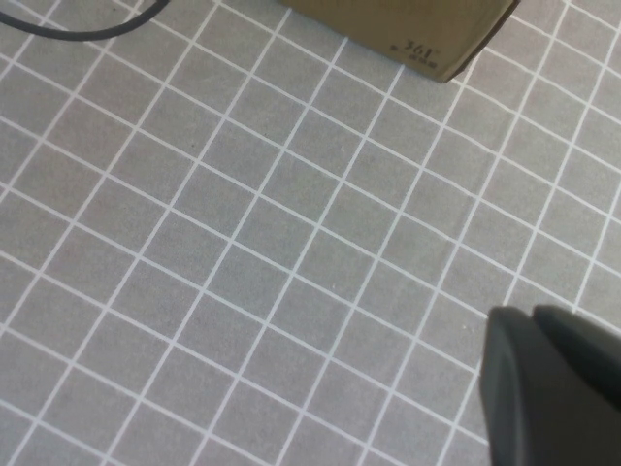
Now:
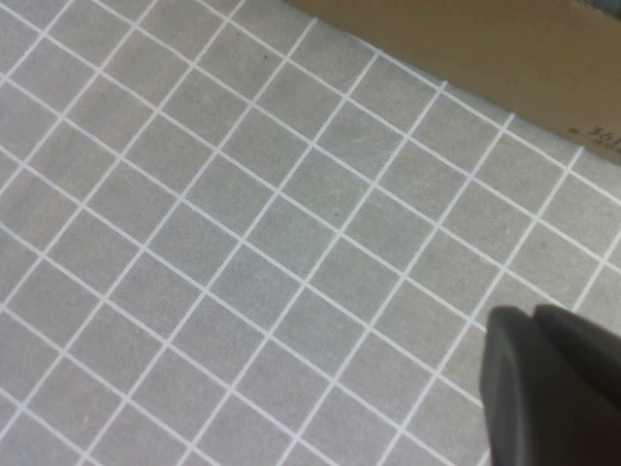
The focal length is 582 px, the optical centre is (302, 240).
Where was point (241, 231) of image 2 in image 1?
[103, 166]
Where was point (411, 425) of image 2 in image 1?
[275, 319]
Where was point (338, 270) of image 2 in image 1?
[198, 194]
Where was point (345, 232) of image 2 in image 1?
[202, 160]
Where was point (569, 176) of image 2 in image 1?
[388, 101]
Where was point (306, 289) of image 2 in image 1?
[170, 213]
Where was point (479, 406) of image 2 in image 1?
[331, 296]
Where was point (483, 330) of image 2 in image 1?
[329, 233]
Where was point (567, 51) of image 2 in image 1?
out of view
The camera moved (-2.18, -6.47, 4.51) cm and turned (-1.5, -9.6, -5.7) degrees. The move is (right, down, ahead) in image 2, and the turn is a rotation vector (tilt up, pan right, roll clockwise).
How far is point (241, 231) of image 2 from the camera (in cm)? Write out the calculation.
Same point in image 1: (103, 166)
Lens distortion: small
Corrected for the turn = (103, 166) rotated by (1.5, 9.6, 5.7) degrees = (215, 140)
Shift in y = 140 - 231 = -91 px
Pixels from centre = 140 - 240 = -100 px
Depth = (focal length · move down - pixels from centre · move ahead) / shift = (582 · (-6.47) - (-100) · 4.51) / (-91) = (-3765.54 - (-451)) / (-91) = -3314.54 / (-91) = 36.4 cm
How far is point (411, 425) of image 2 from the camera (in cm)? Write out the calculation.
Same point in image 1: (275, 319)
Lens distortion: small
Corrected for the turn = (275, 319) rotated by (1.5, 9.6, 5.7) degrees = (366, 306)
Shift in y = 306 - 425 = -119 px
Pixels from centre = 306 - 240 = 66 px
Depth = (focal length · move down - pixels from centre · move ahead) / shift = (582 · (-6.47) - 66 · 4.51) / (-119) = (-3765.54 - 297.66) / (-119) = -4063.2 / (-119) = 34.1 cm
